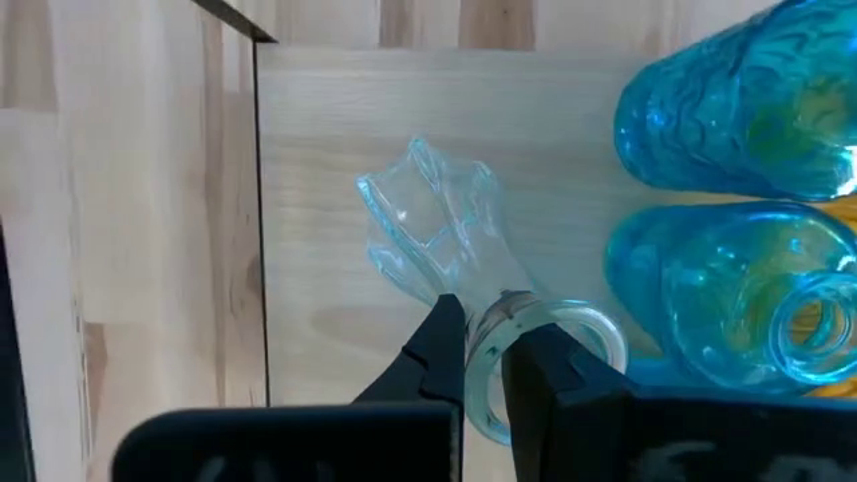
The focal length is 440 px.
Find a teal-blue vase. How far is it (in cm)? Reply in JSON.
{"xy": [737, 113], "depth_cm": 12.7}
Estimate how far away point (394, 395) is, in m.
0.060
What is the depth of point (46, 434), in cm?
28.2
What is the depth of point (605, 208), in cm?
21.6
